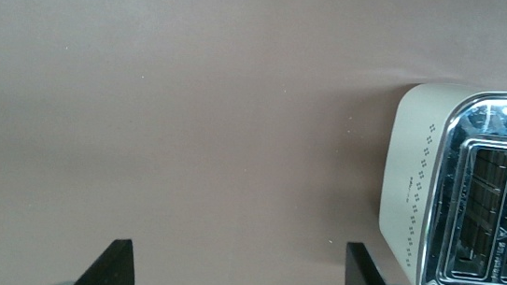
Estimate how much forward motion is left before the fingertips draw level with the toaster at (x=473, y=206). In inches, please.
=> Something like 9.1 inches.
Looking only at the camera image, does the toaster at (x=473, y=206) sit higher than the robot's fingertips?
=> Yes.
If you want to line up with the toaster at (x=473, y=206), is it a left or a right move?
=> The toaster at (x=473, y=206)? right.
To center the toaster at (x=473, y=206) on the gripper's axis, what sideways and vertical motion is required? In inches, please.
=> Go 9.7 inches right and 2.7 inches down.
